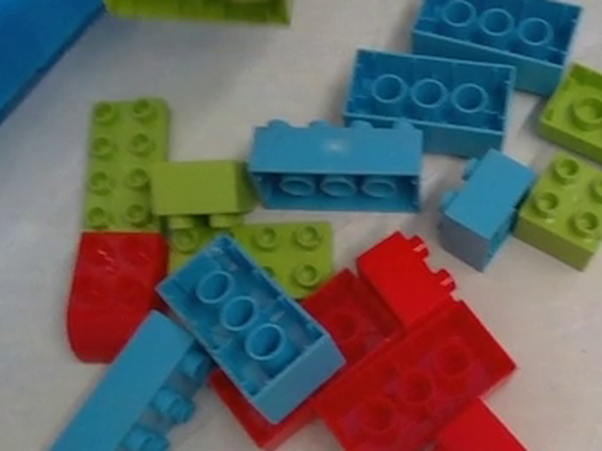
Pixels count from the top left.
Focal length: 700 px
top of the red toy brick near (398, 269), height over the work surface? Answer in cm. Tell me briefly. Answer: Its top is 3.0 centimetres up.
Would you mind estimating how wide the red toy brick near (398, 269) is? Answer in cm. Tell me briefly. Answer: Probably around 2.0 centimetres.
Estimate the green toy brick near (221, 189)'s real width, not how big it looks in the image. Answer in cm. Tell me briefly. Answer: Around 2.0 centimetres across.
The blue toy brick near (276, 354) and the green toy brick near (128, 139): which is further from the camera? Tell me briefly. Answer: I think the green toy brick.
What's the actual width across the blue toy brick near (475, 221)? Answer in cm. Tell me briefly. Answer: Probably around 2.4 centimetres.
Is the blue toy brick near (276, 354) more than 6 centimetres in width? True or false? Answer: false
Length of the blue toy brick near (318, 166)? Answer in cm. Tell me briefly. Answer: About 6.3 centimetres.
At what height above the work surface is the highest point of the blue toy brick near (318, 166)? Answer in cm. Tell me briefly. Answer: Its top is 3.1 centimetres up.
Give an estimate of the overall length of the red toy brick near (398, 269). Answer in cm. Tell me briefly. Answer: About 3.0 centimetres, I think.
